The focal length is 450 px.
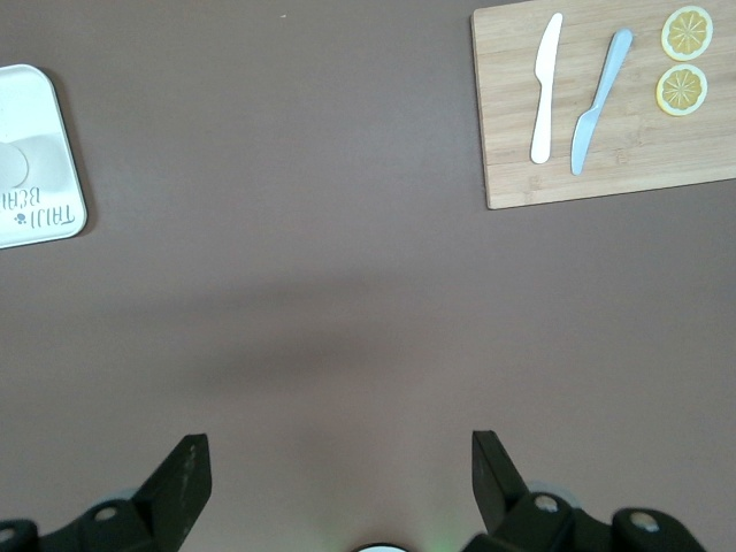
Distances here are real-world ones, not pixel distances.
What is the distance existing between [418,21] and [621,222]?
36.3cm

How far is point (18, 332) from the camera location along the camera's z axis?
62.6cm

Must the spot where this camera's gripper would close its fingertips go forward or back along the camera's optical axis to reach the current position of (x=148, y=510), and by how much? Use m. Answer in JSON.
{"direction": "back", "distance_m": 0.051}

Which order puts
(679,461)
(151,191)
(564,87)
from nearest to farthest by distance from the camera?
(564,87)
(151,191)
(679,461)

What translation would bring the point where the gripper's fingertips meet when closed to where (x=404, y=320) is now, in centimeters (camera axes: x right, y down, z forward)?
(5.6, -0.2, 44.2)

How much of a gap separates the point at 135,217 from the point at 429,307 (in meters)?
0.414

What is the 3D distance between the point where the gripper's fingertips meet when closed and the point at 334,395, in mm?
476

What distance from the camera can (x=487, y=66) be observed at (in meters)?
0.538

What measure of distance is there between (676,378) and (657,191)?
0.259 meters

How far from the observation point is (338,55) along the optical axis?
21.75 inches

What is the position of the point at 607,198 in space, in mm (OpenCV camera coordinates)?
(305, -103, 570)

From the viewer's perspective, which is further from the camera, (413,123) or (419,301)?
(419,301)

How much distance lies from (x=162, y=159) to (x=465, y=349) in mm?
476

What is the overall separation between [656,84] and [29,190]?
814 mm

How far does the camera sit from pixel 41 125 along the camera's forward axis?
1.888ft

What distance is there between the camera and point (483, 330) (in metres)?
0.604

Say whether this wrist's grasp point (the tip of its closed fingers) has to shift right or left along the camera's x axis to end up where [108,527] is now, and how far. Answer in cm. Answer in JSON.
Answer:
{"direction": "left", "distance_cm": 4.8}

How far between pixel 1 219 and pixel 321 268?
0.439m

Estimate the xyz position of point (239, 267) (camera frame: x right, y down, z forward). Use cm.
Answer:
(-17.7, -1.4, 60.1)

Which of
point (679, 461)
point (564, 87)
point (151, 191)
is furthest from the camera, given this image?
point (679, 461)

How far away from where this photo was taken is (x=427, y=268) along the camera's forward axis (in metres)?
0.593

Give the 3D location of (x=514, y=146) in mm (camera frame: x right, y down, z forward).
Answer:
(180, -164, 554)

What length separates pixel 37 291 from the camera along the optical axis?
2.017 ft

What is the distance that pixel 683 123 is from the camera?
0.541 metres

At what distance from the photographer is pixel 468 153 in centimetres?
56.7

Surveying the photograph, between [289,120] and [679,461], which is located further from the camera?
[679,461]
